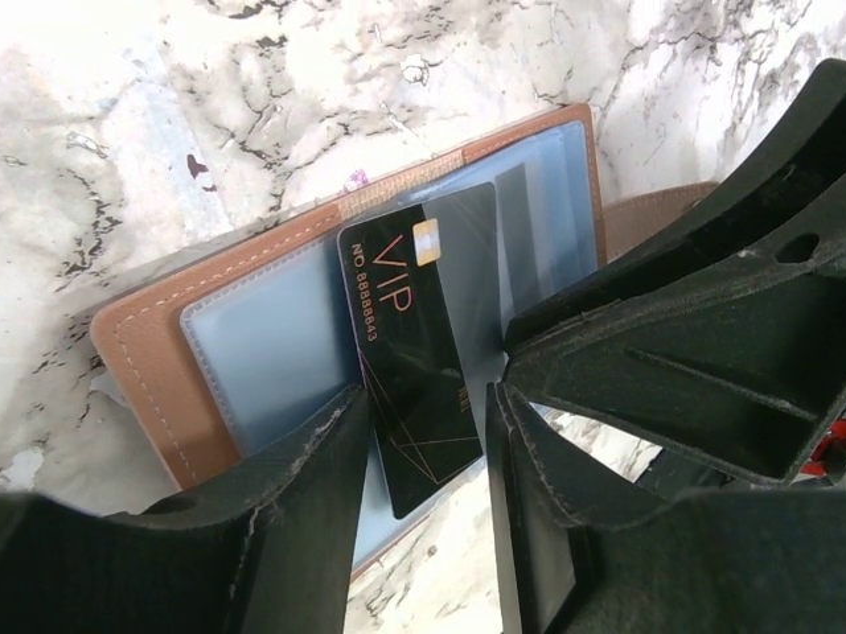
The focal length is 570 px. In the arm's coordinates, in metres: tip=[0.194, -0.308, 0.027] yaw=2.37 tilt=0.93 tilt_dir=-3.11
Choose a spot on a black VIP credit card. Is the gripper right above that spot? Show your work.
Black VIP credit card: pixel (417, 251)
Spot straight below the gripper: (408, 387)
Gap right in the picture ≈ 0.003 m
Gap up in the picture ≈ 0.037 m
Picture right, in the arm's axes = (cos(yaw), sin(yaw)) = (cos(2.37), sin(2.37)) = (-0.717, 0.697)
Picture up, in the arm's axes = (-sin(yaw), cos(yaw)) = (-0.697, -0.717)
Move = gap right * picture right + gap up * picture up = 0.003 * (-0.717, 0.697) + 0.037 * (-0.697, -0.717) = (-0.028, -0.024) m
Goal = tip + move = (0.194, -0.308) + (-0.028, -0.024) = (0.166, -0.332) m
Distance to move = sqrt((-0.028)^2 + (-0.024)^2) = 0.037 m
Lined up (within 0.02 m)? 0.037 >= 0.02, so no
